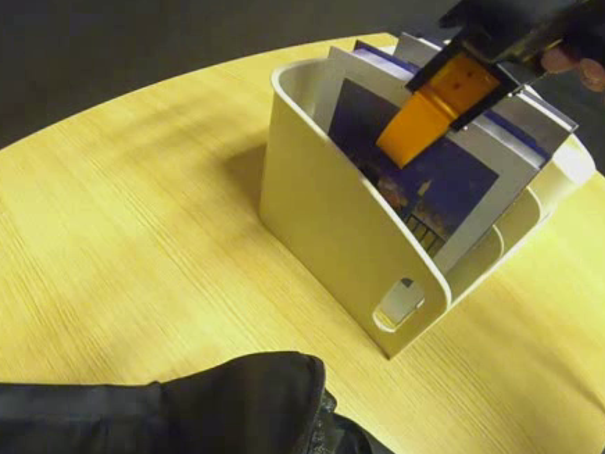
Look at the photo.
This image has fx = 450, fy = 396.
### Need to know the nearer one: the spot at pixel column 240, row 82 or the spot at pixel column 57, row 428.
The spot at pixel column 57, row 428.

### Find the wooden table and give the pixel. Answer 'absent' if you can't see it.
column 81, row 225

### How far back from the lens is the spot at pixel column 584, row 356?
Roughly 48.1 cm.

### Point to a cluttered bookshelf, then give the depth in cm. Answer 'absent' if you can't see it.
absent

